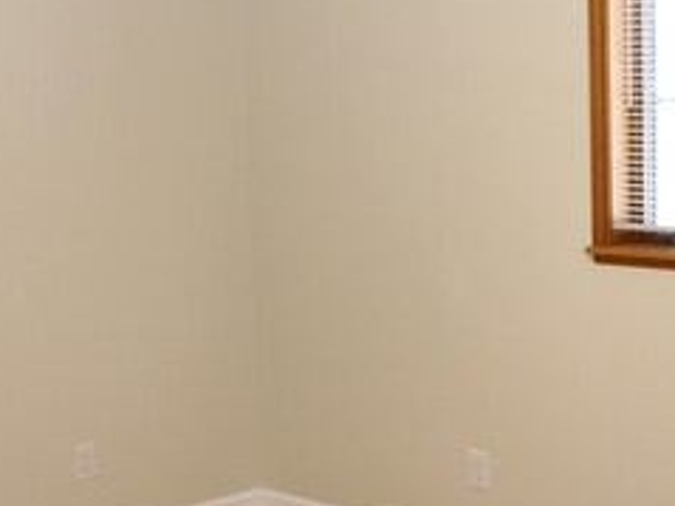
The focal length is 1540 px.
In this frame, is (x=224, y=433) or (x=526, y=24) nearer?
(x=526, y=24)

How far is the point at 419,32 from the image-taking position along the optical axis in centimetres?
471

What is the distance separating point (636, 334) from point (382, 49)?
125 cm

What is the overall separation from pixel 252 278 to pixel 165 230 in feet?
1.32

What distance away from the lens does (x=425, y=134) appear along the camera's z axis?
4.73 metres

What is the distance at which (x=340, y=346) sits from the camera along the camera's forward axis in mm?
5100

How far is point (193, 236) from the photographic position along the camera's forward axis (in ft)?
17.1

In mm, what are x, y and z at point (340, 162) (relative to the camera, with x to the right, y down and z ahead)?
(10, -291, 5017)

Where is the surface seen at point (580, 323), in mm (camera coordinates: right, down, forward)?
(692, 201, 4374)

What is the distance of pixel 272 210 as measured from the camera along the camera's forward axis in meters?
5.27

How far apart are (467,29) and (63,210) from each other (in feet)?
4.50

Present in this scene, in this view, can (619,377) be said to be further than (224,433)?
No

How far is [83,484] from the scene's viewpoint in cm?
496

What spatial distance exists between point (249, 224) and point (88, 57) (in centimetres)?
84

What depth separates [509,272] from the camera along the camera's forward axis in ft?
14.9

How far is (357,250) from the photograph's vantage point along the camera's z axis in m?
5.00

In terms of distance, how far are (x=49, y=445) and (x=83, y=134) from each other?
982 millimetres

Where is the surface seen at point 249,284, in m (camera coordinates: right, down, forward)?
(-0.30, 0.11, 5.37)

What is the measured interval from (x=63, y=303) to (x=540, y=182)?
155cm

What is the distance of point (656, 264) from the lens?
416 centimetres
